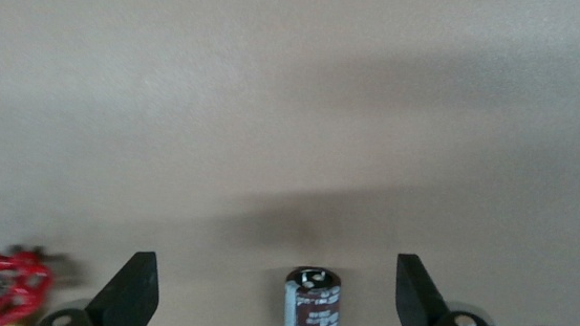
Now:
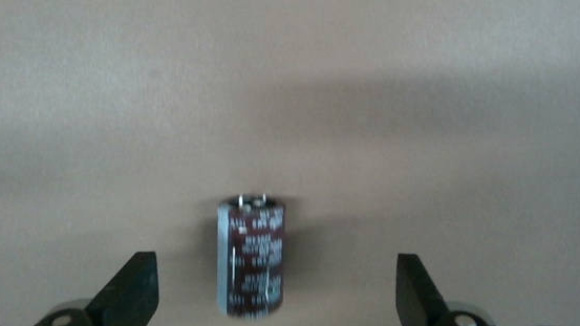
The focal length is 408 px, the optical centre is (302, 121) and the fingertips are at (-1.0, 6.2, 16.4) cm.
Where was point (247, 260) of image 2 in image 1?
out of view
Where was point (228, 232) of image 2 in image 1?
[295, 307]
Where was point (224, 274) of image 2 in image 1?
out of view
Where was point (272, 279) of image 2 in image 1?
out of view
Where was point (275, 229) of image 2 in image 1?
[333, 304]
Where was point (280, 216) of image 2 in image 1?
[337, 294]
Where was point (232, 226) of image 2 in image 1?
[298, 303]
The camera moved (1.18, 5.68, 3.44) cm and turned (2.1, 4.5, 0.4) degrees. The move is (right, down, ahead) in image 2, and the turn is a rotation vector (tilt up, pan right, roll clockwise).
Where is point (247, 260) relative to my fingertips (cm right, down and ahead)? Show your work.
In image 1: out of view, so can't triangulate
Depth ~ 16.8 cm
Right of the camera = (x - centre x) * depth / focal length = (247 - 302) * 16.8 / 408 = -2.3 cm
Down from the camera = (y - centre y) * depth / focal length = (260 - 121) * 16.8 / 408 = 5.7 cm
Offset = (right, down, depth) - fingertips = (-2.3, 5.7, 16.8) - (-1.0, 6.2, 16.4) = (-1.3, -0.5, 0.4) cm
Between the fingers? yes
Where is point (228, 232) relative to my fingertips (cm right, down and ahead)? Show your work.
In image 1: (295, 307)
Lens distortion: small
With the camera's turn undone = (295, 307) rotated by (-2.1, -4.5, -0.4) degrees = (264, 326)
Parallax in y = 326 - 232 = 94 px
Pixels from centre = 326 - 121 = 205 px
Depth = (focal length * move down - pixels from centre * move ahead) / parallax = (408 * 5.68 - 205 * 3.44) / 94 = (2317.44 - 705.2) / 94 = 1612.24 / 94 = 17.2 cm
Right of the camera = (x - centre x) * depth / focal length = (228 - 302) * 17.2 / 408 = -3.1 cm
Down from the camera = (y - centre y) * depth / focal length = (232 - 121) * 17.2 / 408 = 4.7 cm
Offset = (right, down, depth) - fingertips = (-3.1, 4.7, 17.2) - (-1.0, 6.2, 16.4) = (-2.1, -1.5, 0.8) cm
Between the fingers? maybe
